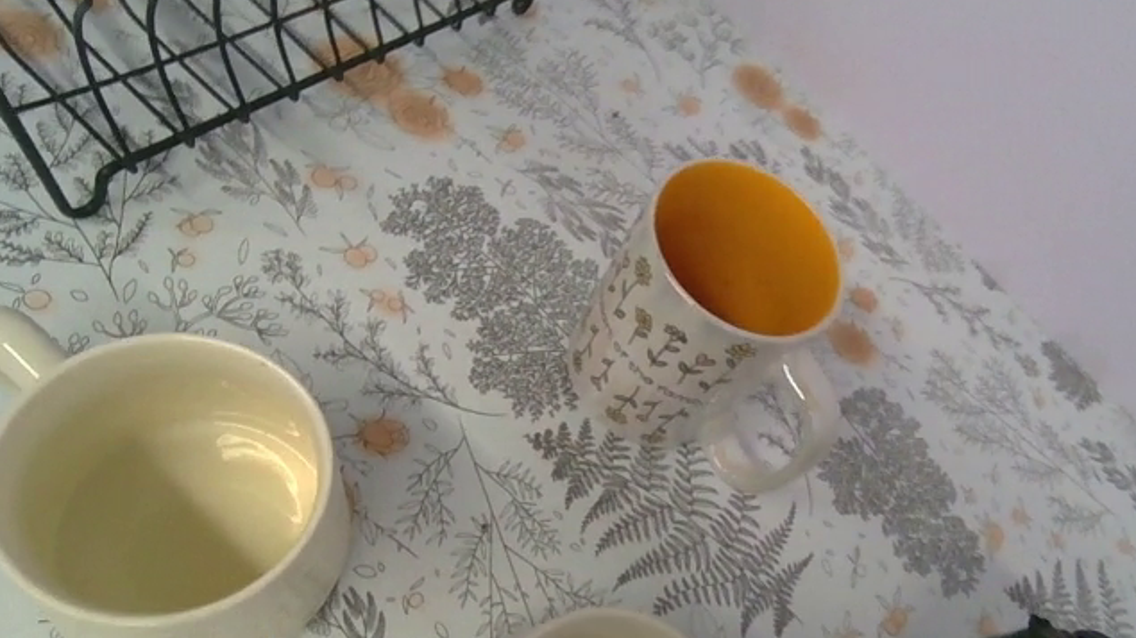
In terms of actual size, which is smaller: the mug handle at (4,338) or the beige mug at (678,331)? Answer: mug handle
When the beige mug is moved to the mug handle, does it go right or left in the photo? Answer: left
